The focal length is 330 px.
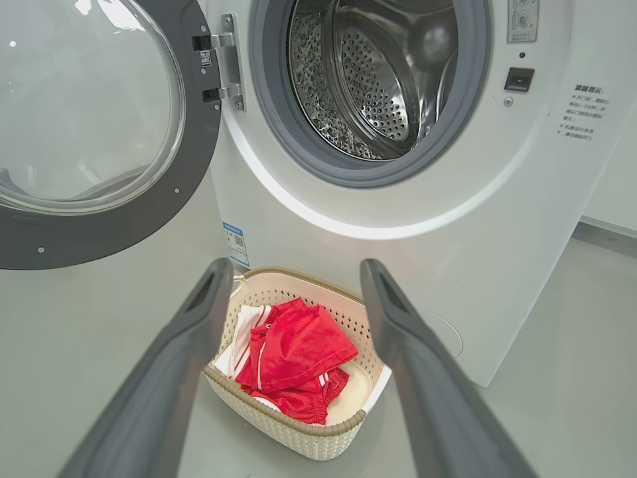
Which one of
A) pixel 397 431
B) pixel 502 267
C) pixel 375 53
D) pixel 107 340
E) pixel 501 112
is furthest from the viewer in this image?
pixel 375 53

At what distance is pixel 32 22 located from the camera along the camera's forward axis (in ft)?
1.014

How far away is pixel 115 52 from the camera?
0.379 m

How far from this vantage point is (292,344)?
1.582 ft

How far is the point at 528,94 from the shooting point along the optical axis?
344 millimetres

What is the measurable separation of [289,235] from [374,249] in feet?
0.541

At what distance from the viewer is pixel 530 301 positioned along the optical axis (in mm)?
422

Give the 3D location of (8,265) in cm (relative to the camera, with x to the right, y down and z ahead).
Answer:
(-37.9, 3.1, 35.5)

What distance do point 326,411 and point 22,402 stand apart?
0.519 m

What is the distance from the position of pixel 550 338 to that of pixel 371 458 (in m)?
0.438

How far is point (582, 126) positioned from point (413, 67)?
18.78 inches

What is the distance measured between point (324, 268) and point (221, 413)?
299mm

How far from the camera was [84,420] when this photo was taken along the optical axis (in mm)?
465

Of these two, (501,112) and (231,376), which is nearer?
(501,112)

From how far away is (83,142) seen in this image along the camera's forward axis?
1.248ft

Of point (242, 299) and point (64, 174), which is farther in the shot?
point (242, 299)

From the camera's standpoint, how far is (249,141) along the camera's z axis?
0.573 metres

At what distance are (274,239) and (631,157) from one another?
0.792 metres

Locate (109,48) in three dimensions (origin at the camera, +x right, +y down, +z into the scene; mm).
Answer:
(-246, -226, 372)

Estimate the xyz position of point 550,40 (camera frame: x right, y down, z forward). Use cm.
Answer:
(20.5, -17.6, 31.5)

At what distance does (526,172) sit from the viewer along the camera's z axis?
359 mm

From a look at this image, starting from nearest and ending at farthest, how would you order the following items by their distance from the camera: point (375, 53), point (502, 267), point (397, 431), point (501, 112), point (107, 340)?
point (501, 112) → point (502, 267) → point (397, 431) → point (107, 340) → point (375, 53)

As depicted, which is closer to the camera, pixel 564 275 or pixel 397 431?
pixel 397 431
